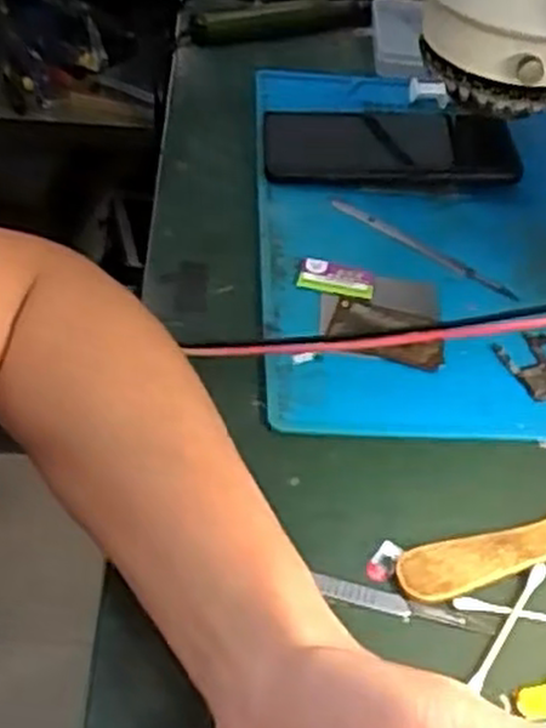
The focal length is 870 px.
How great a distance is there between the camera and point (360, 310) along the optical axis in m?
0.478

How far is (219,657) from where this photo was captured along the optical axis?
28.2 centimetres

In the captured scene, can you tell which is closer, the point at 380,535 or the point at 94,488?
the point at 94,488

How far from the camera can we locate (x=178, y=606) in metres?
0.303

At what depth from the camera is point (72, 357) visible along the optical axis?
36.0cm

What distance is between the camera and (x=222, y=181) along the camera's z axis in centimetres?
56.3

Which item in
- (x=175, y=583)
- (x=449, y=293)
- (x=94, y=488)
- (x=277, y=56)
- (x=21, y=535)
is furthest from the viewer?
(x=21, y=535)

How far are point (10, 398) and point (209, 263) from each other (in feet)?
0.531

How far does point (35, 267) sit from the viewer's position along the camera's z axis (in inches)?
15.10

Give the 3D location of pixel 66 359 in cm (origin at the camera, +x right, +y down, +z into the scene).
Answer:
(-8.5, -0.2, 36.1)

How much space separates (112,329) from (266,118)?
0.287 meters

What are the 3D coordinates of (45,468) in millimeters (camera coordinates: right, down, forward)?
(-94, 43, 363)

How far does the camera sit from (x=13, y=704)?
1.082 meters

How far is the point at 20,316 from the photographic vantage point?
0.370 metres

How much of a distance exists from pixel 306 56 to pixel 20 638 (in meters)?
0.846

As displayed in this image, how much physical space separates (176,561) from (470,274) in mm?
286

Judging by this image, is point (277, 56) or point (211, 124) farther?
point (277, 56)

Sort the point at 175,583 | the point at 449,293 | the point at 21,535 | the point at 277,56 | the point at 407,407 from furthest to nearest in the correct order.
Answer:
the point at 21,535 > the point at 277,56 > the point at 449,293 > the point at 407,407 > the point at 175,583

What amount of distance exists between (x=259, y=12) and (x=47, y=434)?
45.4 centimetres

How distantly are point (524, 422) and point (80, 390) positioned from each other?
0.219m

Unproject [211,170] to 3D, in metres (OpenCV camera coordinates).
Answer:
(-0.040, -0.127, 0.567)

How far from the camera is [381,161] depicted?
0.567 metres

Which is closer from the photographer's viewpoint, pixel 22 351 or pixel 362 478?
pixel 22 351
